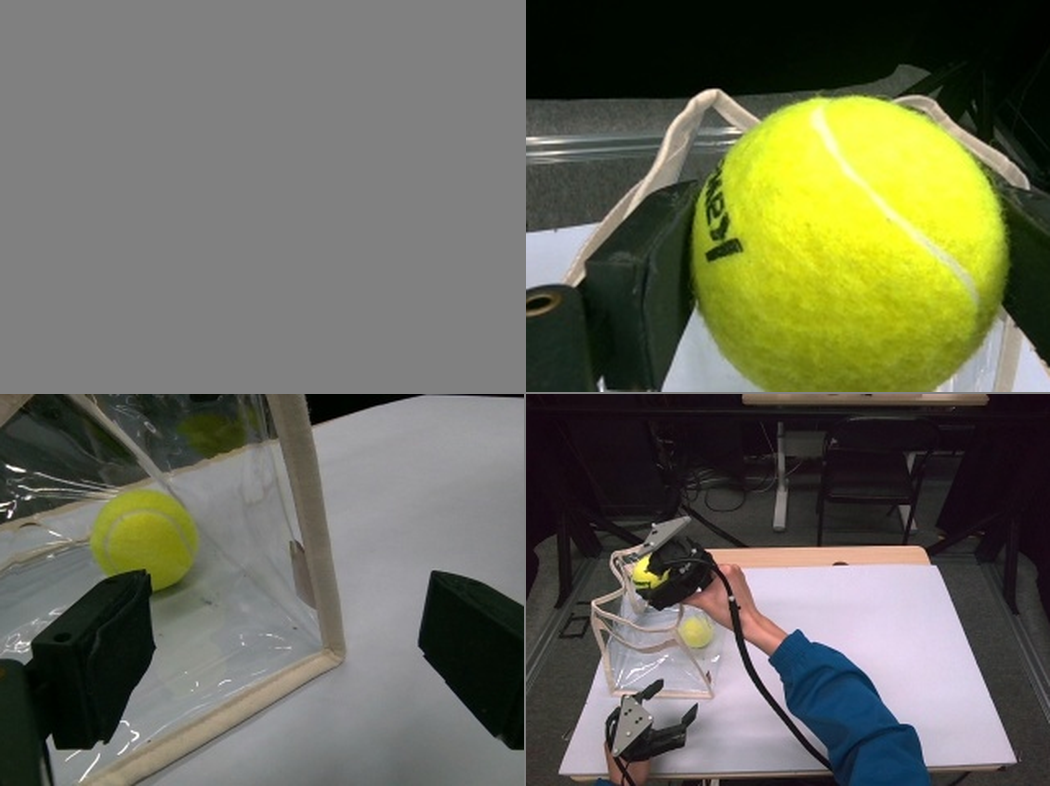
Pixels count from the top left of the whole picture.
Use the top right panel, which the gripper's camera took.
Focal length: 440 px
**What's the spatial distance between the tennis ball near 848,251 and pixel 753,37?
[A] 64.5cm
[B] 233.0cm
[C] 122.6cm**
C

**Pick the farther one: pixel 688,53 or the tennis ball near 848,251.
[A] pixel 688,53
[B] the tennis ball near 848,251**
A

**Tell me how far into the scene pixel 907,172 sits, measured from the camera.
[A] 15.3cm
[B] 7.3cm
[C] 31.9cm**
B

